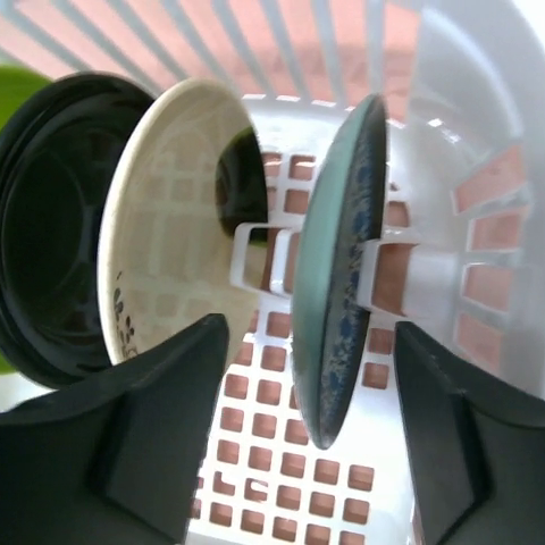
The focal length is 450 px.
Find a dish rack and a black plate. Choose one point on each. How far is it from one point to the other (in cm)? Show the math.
Dish rack: at (491, 105), depth: about 15.7 cm
Black plate: at (49, 167), depth: about 17.7 cm
Offset in the image plane: about 17.1 cm
Depth offset = 17.7 - 15.7 = 2.0 cm
Straight-line distance = sqrt(offset in the image plane^2 + depth offset^2) = sqrt(17.1^2 + 2.0^2) = 17.2 cm
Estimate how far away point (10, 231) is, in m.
0.162
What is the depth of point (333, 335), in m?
0.158
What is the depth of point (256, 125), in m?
0.283
